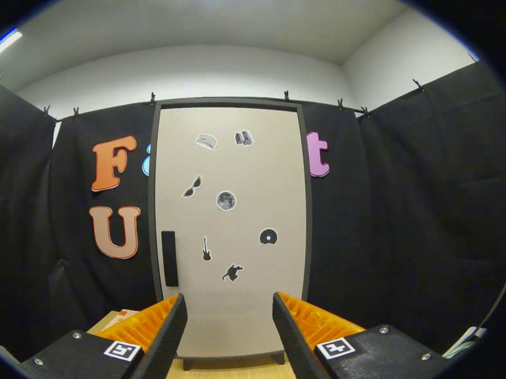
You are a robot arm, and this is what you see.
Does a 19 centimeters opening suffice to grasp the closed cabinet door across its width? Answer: No
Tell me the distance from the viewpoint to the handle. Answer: Somewhere near 47.0 centimeters.
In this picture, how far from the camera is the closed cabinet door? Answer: 51.1 centimeters, roughly.
